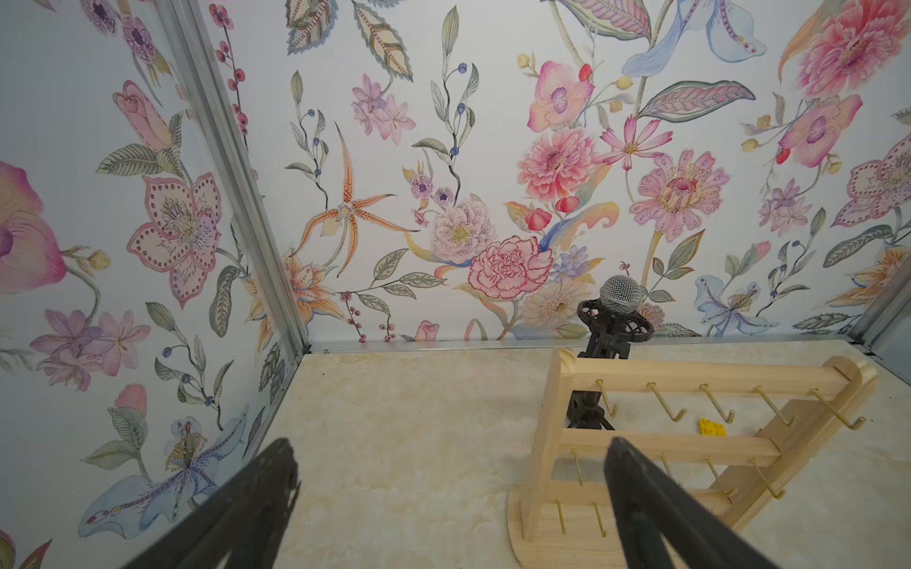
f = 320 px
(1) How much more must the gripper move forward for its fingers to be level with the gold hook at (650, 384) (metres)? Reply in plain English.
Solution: The along-axis distance from the fingertips to the gold hook at (650, 384) works out to 0.126 m.
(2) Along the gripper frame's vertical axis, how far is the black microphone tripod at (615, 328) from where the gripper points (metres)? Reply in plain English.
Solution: For the arm to point straight at the black microphone tripod at (615, 328), its up/down shift in the gripper's frame is 0.163 m down.
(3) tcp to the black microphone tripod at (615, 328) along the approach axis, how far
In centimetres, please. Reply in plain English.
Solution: The approach-axis offset between the TCP and the black microphone tripod at (615, 328) is 28.9 cm.
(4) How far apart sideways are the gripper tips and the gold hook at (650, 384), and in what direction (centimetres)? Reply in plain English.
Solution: The lateral move that lines the hand up with the gold hook at (650, 384) is 15.7 cm to the right.
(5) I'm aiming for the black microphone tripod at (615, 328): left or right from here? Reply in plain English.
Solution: To line up with the black microphone tripod at (615, 328), the gripper must shift right.
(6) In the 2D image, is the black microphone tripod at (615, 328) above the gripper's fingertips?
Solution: Yes.
